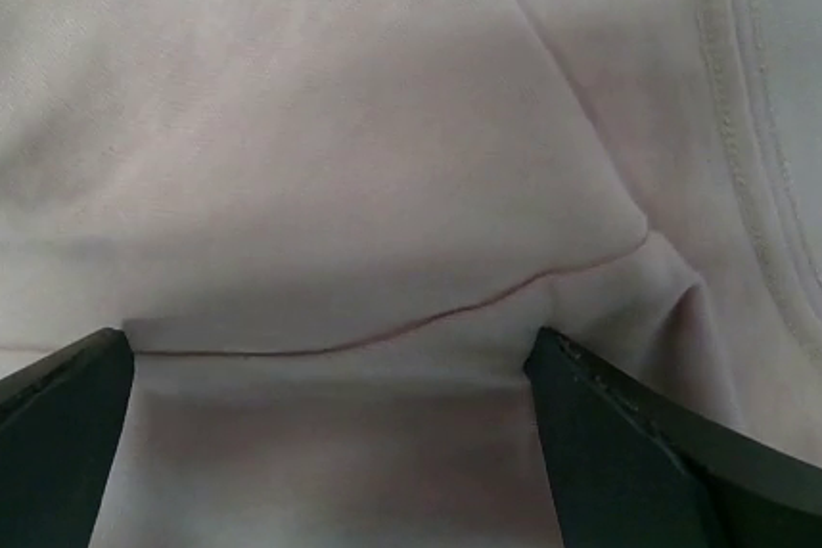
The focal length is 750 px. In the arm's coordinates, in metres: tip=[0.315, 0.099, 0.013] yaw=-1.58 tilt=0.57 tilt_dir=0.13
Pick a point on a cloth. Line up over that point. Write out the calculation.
Cloth: at (330, 94)
Where the gripper would land: (330, 351)
Gap right in the picture ≈ 0.001 m
Gap up in the picture ≈ 0.050 m
Picture right, in the arm's axes = (cos(yaw), sin(yaw)) = (cos(-1.58), sin(-1.58)) = (-0.009, -1.000)
Picture up, in the arm's axes = (-sin(yaw), cos(yaw)) = (1.000, -0.009)
Move = gap right × picture right + gap up × picture up = 0.001 × (-0.009, -1.000) + 0.050 × (1.000, -0.009) = (0.050, -0.001) m
Goal = tip + move = (0.315, 0.099) + (0.050, -0.001) = (0.365, 0.098) m
Distance to move = √(0.050² + (-0.001)²) = 0.050 m
Lined up before the move (within 0.02 m)? 0.050 ≥ 0.02, so no
